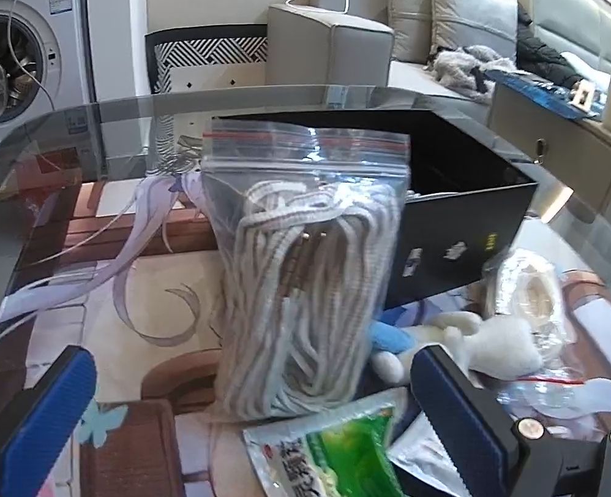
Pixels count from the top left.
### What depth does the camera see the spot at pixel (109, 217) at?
25.0 centimeters

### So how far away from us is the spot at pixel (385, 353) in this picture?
15.7 centimeters

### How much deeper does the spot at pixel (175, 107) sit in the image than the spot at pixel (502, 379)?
30.8 centimeters

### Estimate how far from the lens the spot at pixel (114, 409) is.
14.3 centimeters

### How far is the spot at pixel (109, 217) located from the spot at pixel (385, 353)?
21.3 centimeters

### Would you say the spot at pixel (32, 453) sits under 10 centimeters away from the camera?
yes

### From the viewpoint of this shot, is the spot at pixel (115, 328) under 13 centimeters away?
no

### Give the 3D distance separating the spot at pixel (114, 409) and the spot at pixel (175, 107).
43.0 centimeters

